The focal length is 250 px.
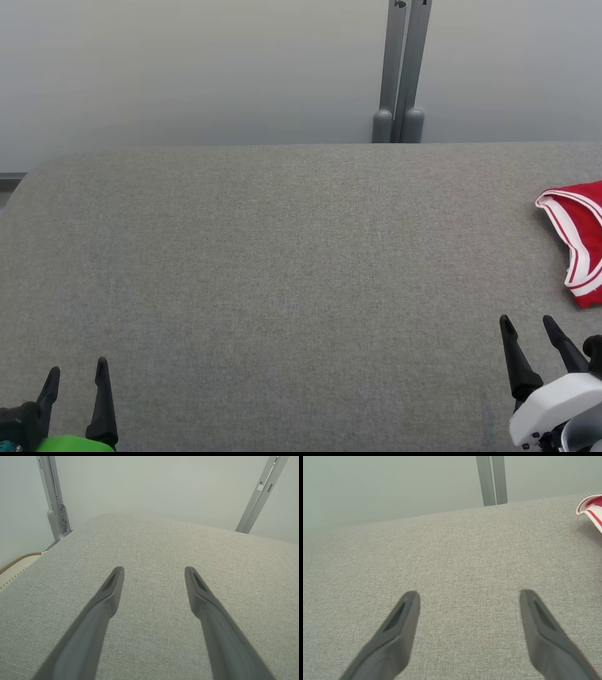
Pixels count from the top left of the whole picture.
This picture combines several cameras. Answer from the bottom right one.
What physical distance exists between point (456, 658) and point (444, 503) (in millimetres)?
640

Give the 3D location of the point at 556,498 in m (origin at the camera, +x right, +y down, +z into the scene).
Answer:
(0.188, -0.126, 0.452)

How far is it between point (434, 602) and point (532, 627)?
0.20m

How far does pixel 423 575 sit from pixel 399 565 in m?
0.05

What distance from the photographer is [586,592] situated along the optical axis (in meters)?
0.24

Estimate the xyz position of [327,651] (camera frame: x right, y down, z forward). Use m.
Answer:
(-0.132, 0.088, 0.263)

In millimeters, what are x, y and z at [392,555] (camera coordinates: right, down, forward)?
(-89, -18, 381)

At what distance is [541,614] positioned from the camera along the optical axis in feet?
0.29

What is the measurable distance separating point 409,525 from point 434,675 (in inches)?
12.47

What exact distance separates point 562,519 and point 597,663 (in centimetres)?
23.0

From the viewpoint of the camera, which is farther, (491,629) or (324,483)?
(324,483)

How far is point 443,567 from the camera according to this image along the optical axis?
326 mm

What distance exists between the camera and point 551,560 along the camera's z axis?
0.29 meters

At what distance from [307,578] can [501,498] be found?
1.878ft

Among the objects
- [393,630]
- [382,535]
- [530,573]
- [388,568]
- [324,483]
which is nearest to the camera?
[393,630]

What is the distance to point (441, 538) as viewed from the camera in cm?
39.2

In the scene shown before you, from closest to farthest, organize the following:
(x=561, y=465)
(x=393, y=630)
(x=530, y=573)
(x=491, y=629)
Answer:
(x=393, y=630) < (x=491, y=629) < (x=530, y=573) < (x=561, y=465)

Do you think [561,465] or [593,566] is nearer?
[593,566]

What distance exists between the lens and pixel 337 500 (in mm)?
842

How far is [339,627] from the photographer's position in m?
0.29

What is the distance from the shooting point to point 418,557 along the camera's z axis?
0.36 m

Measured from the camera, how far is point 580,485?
2.309 ft
